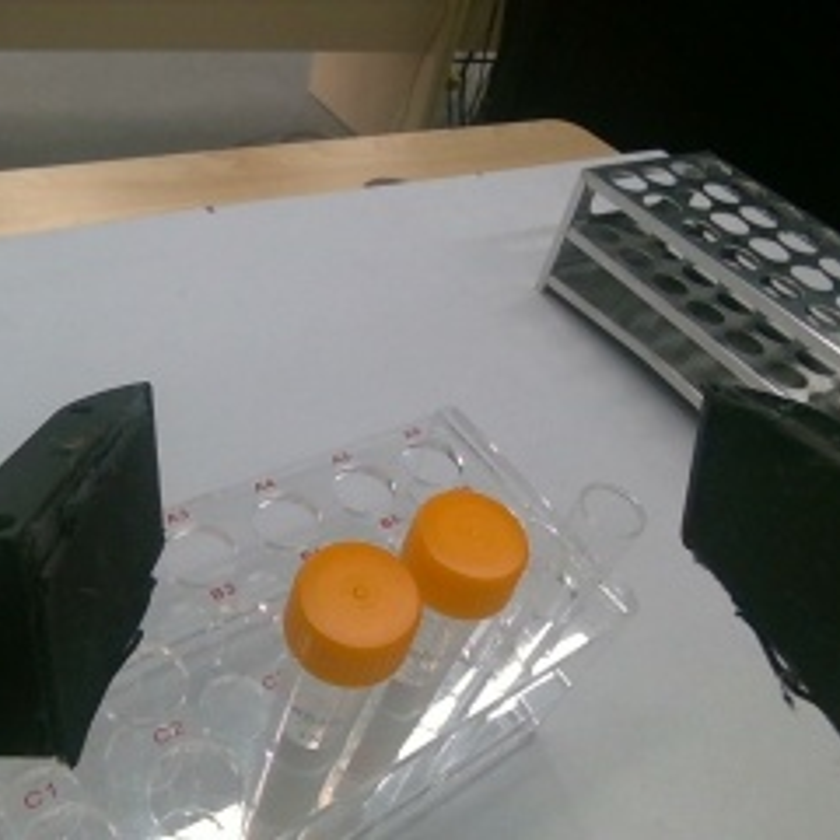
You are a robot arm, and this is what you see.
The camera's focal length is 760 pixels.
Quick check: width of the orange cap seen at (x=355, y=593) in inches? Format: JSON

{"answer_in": 0.8}

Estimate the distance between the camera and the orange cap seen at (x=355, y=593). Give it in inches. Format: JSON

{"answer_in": 4.7}

